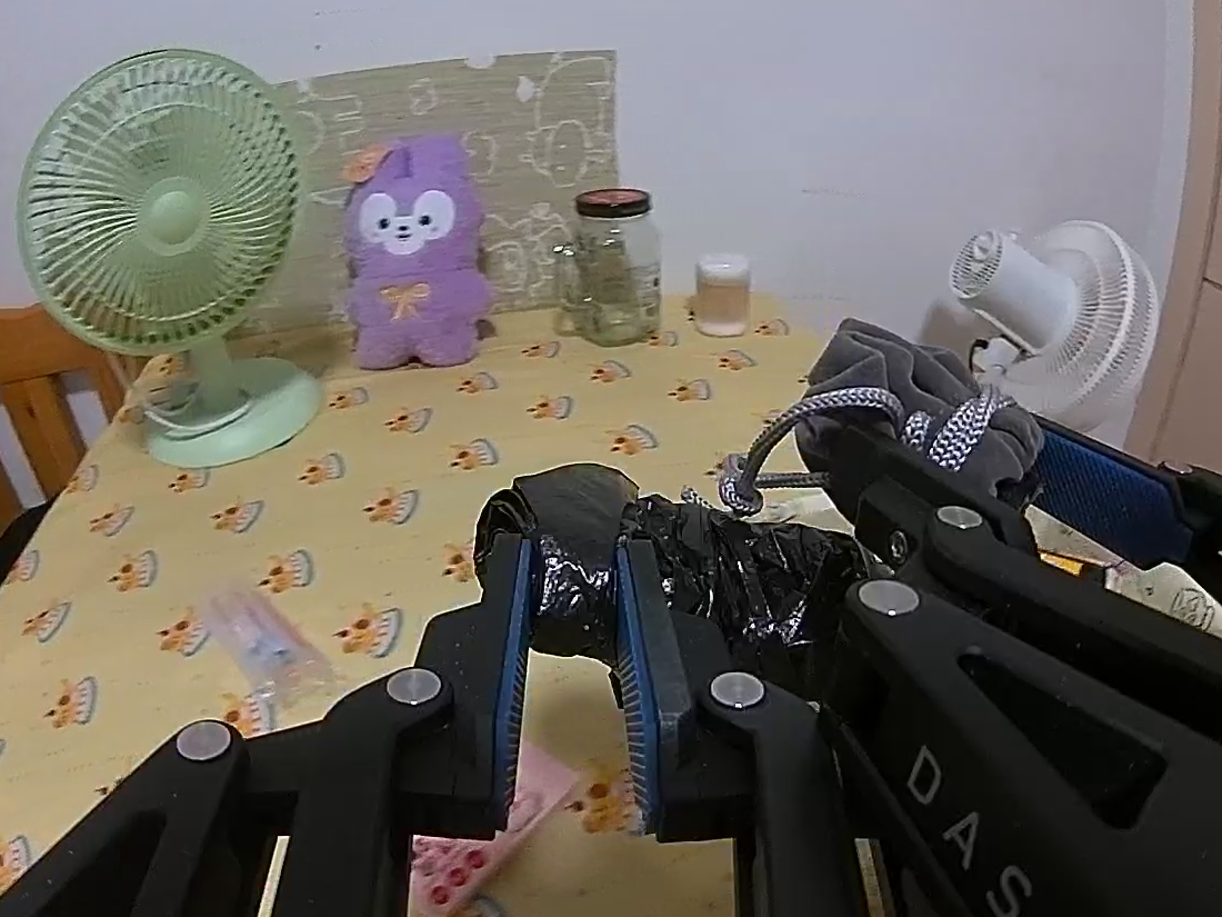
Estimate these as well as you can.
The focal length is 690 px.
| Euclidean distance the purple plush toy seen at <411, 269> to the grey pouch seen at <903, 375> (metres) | 0.534 |
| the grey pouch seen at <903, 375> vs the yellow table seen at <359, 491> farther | yellow table |
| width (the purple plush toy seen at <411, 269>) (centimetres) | 12.7 |
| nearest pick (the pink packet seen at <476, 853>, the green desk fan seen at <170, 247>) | pink packet |
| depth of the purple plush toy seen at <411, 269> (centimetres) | 60.9 |
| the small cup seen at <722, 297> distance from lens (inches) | 25.9 |
